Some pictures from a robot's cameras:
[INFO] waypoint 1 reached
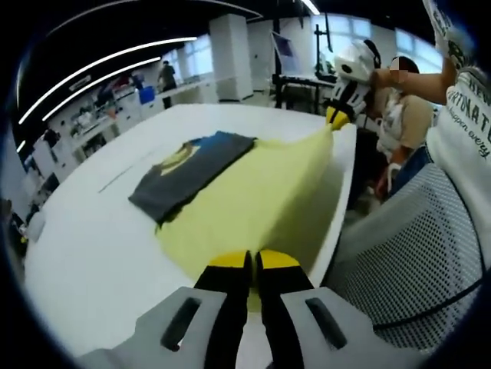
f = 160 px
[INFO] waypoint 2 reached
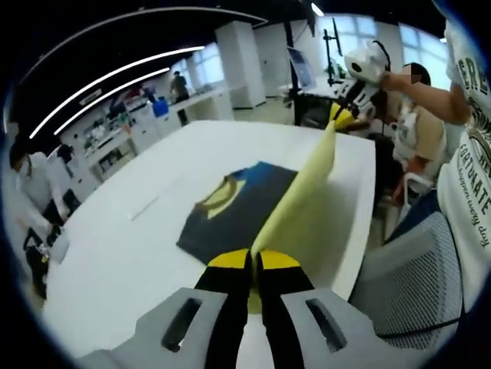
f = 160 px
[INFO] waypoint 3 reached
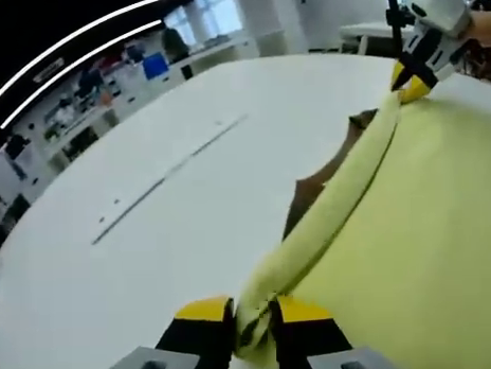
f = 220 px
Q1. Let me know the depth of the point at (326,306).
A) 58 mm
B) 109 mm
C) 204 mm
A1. B)

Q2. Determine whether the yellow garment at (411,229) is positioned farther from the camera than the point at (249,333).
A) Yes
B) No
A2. A)

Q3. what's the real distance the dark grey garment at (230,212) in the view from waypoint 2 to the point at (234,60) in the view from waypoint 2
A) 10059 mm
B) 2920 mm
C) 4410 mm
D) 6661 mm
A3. C)

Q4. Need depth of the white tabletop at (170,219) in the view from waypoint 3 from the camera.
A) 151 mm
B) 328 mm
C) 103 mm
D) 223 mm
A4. D)

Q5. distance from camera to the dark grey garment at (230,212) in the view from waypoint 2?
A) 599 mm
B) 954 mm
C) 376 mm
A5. C)

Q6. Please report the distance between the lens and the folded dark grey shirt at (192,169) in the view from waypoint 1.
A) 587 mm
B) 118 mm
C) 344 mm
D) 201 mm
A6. C)

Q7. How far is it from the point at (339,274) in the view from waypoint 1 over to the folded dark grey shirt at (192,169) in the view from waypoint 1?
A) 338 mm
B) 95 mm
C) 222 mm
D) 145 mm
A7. A)

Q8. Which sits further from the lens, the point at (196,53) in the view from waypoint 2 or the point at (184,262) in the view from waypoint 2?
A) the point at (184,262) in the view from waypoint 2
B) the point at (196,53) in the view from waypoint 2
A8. B)

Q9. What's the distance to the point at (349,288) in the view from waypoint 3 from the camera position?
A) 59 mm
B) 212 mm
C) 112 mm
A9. C)

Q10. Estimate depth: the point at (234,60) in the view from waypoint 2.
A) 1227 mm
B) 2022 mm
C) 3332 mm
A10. C)

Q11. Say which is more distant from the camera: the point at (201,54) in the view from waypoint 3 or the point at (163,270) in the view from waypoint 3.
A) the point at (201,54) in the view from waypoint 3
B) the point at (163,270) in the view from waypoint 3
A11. A)

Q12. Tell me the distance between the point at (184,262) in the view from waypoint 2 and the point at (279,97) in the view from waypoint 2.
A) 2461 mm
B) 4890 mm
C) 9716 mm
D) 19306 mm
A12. B)

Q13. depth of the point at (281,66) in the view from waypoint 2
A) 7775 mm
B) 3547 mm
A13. B)

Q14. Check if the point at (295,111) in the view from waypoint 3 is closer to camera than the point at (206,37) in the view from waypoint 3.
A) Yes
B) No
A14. A)

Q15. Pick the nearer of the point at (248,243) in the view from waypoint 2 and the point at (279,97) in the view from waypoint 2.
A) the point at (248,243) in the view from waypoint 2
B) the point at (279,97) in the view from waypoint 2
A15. A)

